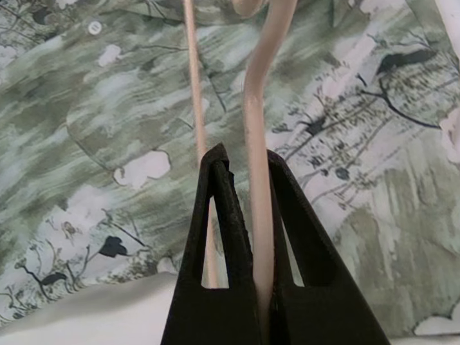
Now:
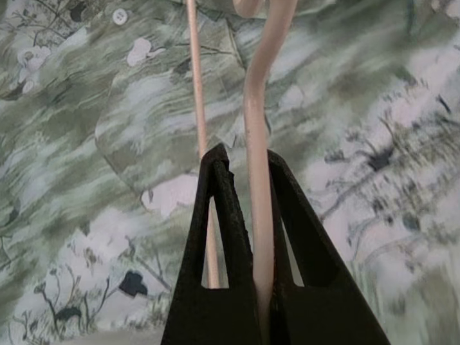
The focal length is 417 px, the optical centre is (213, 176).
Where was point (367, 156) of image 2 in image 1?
[305, 124]
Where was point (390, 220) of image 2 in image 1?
[326, 173]
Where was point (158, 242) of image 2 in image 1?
[133, 211]
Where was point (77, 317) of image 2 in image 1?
[62, 279]
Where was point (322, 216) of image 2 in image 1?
hidden
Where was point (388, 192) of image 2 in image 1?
[324, 151]
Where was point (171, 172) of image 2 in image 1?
[140, 150]
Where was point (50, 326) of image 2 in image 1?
[37, 291]
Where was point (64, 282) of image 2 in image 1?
[44, 255]
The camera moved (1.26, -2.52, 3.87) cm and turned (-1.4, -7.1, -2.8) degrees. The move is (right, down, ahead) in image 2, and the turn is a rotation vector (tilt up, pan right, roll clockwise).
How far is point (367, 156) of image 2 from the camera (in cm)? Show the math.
Match in image 1: (305, 124)
Lens distortion: small
With the camera's turn undone = (305, 124) rotated by (1.4, 7.1, 2.8) degrees = (364, 118)
Parallax in y = 118 - 156 = -38 px
Pixels from centre = 118 - 176 = -58 px
Depth = (focal length * move down - pixels from centre * move ahead) / parallax = (417 * (-2.52) - (-58) * 3.87) / (-38) = (-1050.84 - (-224.46)) / (-38) = -826.38 / (-38) = 21.7 cm
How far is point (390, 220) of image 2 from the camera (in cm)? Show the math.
Match in image 1: (326, 173)
Lens distortion: small
With the camera's turn undone = (326, 173) rotated by (1.4, 7.1, 2.8) degrees = (384, 170)
Parallax in y = 170 - 220 = -50 px
Pixels from centre = 170 - 176 = -6 px
Depth = (focal length * move down - pixels from centre * move ahead) / parallax = (417 * (-2.52) - (-6) * 3.87) / (-50) = (-1050.84 - (-23.22)) / (-50) = -1027.62 / (-50) = 20.6 cm
